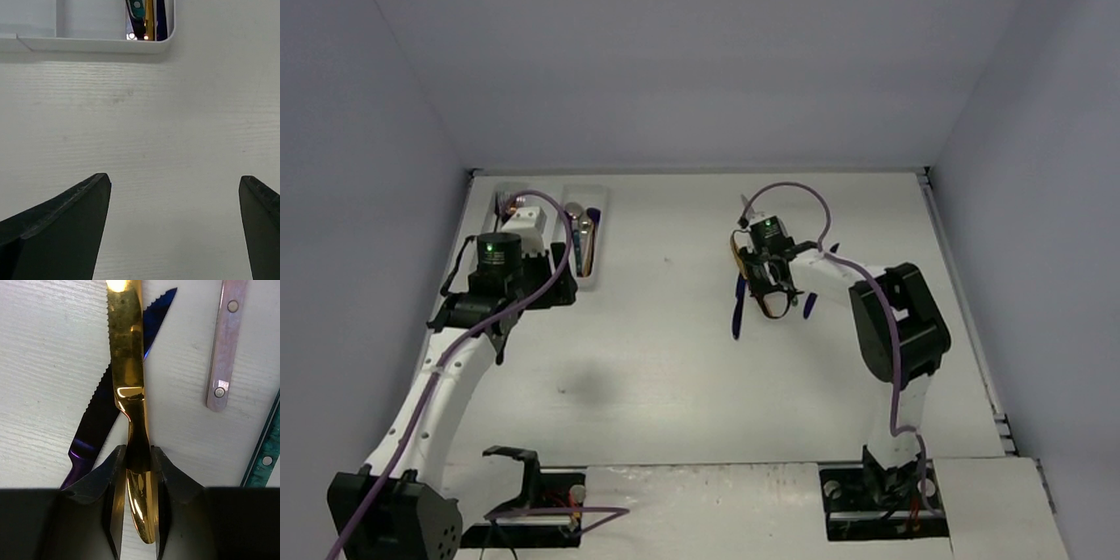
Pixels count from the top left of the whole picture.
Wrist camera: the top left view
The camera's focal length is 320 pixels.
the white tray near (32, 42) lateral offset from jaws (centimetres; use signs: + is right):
-12.7
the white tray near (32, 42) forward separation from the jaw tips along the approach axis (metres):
0.160
